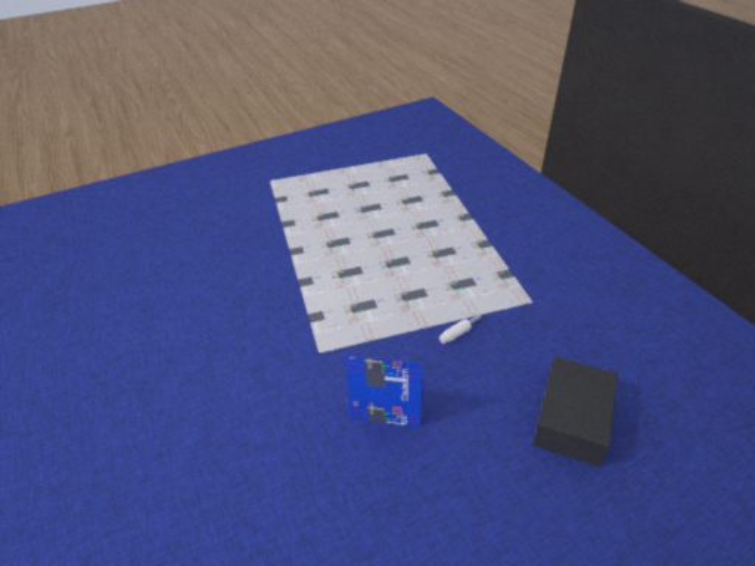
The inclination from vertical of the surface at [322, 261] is 90°.
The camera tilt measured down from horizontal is 43°.
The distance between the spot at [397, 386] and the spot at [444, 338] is 4.0 inches.
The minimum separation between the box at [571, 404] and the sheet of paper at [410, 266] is 3.4 inches.
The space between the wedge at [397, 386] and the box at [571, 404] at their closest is 3.4 inches.
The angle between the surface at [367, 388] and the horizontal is 90°.
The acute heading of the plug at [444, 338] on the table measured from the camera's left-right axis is 37°.
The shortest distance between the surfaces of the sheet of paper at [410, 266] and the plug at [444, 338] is 0.2 inches.
